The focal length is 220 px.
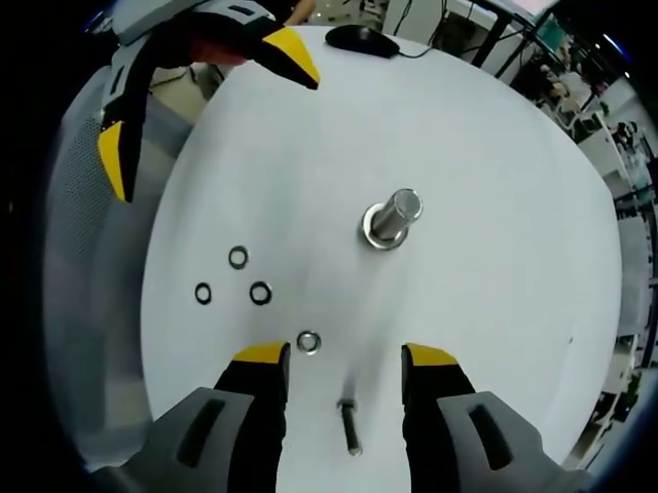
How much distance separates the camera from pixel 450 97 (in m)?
0.210

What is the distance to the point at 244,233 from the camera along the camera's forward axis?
6.72 inches

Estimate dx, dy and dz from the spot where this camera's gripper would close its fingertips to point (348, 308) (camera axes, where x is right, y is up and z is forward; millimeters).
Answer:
(6, 18, 40)

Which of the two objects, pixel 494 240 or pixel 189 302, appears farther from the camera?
pixel 494 240

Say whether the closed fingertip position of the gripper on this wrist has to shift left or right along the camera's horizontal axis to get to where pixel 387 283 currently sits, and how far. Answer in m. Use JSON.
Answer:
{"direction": "right", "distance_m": 0.037}

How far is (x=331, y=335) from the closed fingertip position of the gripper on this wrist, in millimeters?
37

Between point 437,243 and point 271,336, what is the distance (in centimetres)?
15.9

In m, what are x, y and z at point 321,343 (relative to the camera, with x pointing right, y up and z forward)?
(-0.011, -0.072, 0.160)

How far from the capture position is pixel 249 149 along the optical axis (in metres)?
0.183

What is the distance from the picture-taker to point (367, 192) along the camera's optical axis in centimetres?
18.0

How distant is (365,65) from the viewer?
8.33 inches

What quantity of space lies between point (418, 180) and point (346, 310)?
0.435 ft

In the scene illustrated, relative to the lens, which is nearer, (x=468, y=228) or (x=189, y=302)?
(x=189, y=302)

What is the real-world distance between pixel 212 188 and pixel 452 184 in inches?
9.13

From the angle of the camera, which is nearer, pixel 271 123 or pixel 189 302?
pixel 189 302

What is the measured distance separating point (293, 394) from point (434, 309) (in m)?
0.139

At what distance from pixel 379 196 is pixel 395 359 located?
138 mm

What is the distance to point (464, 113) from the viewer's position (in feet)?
0.675

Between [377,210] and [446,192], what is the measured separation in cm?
8.1

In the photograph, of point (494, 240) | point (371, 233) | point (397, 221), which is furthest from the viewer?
point (494, 240)

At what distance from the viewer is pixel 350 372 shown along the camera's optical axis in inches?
6.19

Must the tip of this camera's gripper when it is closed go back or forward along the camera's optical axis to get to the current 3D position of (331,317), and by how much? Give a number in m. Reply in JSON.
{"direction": "forward", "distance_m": 0.038}

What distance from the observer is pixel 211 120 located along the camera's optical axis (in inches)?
7.46

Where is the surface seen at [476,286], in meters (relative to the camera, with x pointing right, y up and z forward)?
(0.132, -0.032, 0.172)

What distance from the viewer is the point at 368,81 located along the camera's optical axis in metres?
0.205

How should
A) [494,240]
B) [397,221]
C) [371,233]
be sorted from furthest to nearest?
[494,240] > [371,233] > [397,221]

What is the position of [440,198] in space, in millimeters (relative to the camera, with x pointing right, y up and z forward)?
(98, 49, 183)
